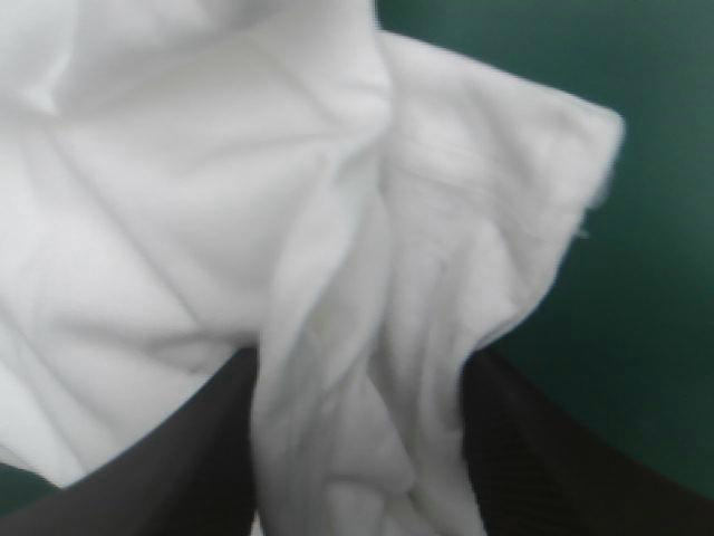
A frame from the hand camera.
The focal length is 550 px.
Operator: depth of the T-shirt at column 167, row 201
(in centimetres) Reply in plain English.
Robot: About 11.1 centimeters from the camera.
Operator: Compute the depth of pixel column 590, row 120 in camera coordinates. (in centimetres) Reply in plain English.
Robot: 10.0 centimeters from the camera.
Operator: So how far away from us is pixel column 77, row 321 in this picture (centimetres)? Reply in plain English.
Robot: 12.0 centimeters, roughly.
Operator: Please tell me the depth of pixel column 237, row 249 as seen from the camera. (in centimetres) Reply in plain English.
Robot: Estimated at 11.2 centimeters.
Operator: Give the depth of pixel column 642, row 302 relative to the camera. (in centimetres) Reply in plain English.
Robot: Its depth is about 10.7 centimeters.
